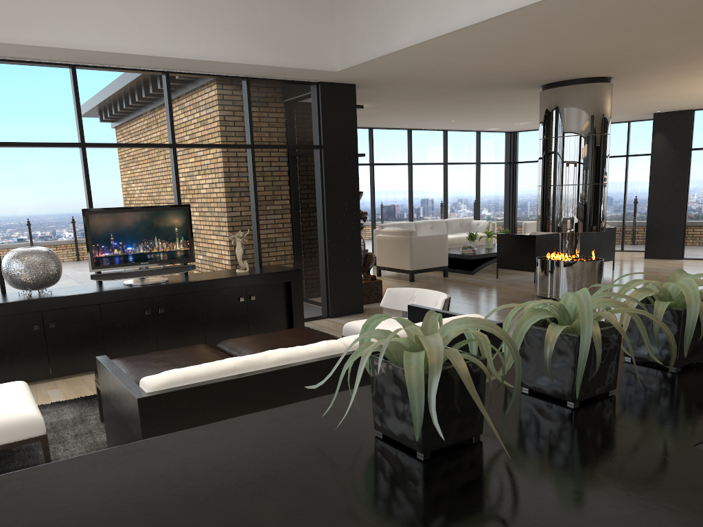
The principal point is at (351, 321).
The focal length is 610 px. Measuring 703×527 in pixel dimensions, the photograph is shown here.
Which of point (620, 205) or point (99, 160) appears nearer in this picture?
point (99, 160)

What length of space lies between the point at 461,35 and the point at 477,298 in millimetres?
4041

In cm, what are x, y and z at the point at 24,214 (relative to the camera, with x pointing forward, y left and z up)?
(553, 298, 98)

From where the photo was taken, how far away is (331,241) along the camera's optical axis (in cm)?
724

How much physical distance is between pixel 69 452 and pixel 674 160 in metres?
11.5

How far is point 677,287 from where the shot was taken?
1452 millimetres

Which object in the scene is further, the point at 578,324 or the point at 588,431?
the point at 578,324

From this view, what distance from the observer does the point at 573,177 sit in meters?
7.54

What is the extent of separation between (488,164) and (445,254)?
463cm

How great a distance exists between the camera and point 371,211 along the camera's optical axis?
12.4m

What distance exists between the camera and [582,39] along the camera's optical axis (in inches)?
209

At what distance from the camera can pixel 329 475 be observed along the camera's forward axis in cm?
96

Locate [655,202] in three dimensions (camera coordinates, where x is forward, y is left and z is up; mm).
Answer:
(11613, -5821, 2277)

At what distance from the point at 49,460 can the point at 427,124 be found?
10.2 m

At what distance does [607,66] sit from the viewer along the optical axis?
659cm

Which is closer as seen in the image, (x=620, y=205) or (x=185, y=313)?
(x=185, y=313)

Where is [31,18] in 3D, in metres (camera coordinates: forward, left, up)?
(4.78, 2.52, 2.39)

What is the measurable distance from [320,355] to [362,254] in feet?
17.9

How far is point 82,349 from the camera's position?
532 cm

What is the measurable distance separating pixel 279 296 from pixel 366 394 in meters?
5.05

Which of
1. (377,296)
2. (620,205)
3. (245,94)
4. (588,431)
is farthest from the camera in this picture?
(620,205)

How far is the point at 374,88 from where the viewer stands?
24.5 ft

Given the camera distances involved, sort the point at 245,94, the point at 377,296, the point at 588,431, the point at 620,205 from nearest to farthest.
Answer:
the point at 588,431, the point at 245,94, the point at 377,296, the point at 620,205
